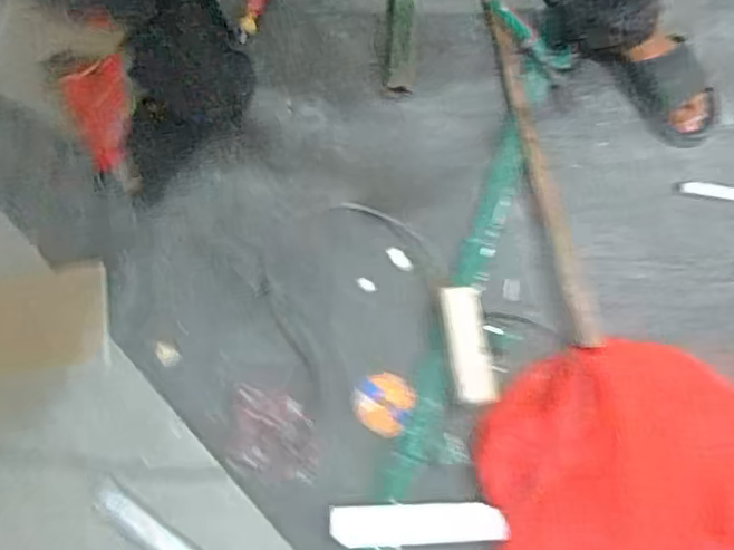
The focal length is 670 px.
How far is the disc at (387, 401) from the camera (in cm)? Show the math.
Edge pixels: (384, 371), (384, 438)
Real span ≈ 9.5 cm
Span in the image = 438 − 371 = 67 px
Distance from the camera = focal length × real span ÷ span in the image = 670 × 9.5 ÷ 67 = 95.0 cm
